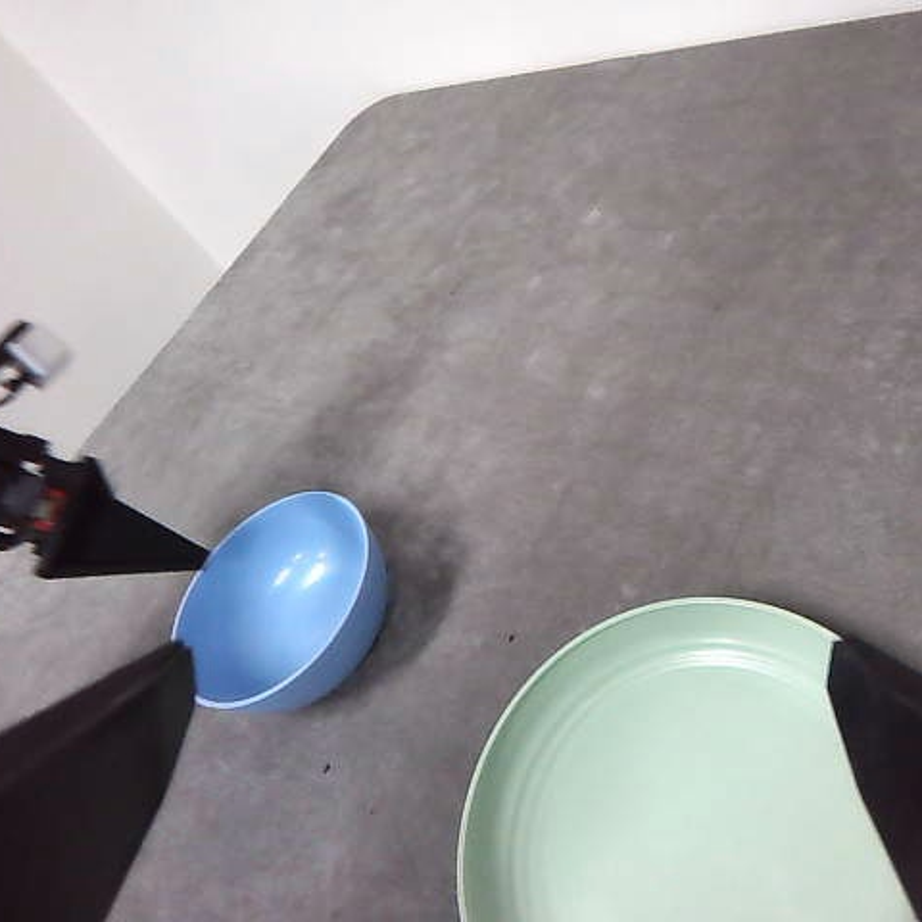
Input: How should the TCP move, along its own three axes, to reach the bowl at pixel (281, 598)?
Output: Left: 6 inches, down: 8 inches, forward: 14 inches.
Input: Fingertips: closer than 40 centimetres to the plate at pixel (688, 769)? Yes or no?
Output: Yes.
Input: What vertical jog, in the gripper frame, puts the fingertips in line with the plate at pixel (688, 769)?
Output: Down: 7 inches.
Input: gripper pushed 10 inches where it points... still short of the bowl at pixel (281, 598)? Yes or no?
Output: Yes.
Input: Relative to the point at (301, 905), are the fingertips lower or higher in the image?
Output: Higher.
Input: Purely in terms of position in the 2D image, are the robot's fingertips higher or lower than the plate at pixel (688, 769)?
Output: Higher.
